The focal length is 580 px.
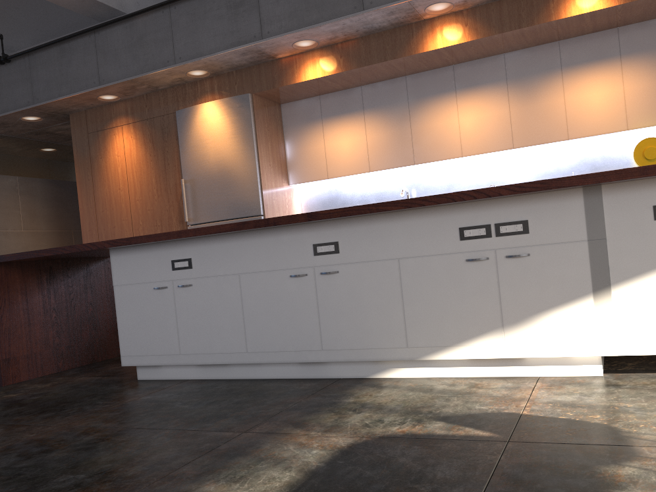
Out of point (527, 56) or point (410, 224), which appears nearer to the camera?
point (410, 224)

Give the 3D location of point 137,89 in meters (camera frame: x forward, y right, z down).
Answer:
(6.45, -2.05, -1.68)

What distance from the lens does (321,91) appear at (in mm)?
6123

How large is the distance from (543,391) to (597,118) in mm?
3366

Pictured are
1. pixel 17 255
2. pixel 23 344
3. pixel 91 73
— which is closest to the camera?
pixel 17 255

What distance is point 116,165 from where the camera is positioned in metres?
6.84

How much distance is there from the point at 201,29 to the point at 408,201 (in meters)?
3.63

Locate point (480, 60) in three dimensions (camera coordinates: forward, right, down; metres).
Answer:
(5.51, 1.45, -1.76)

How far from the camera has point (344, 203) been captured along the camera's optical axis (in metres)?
6.43

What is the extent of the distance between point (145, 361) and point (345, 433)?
2081 millimetres

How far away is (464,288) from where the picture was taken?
2969mm

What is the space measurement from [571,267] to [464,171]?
3.23 metres

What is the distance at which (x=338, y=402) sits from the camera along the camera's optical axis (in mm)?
2799

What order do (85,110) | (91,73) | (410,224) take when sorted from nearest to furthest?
(410,224)
(91,73)
(85,110)

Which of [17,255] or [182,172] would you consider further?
[182,172]

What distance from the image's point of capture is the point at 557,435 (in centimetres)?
200

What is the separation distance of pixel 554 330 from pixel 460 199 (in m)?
0.78

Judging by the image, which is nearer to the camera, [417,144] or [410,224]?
[410,224]

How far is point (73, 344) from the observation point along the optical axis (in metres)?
4.97

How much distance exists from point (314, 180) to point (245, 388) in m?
3.36

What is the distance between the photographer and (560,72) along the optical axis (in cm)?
520

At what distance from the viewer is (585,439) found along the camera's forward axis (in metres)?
1.92

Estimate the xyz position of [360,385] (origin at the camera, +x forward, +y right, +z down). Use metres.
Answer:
(3.11, 0.18, 0.75)
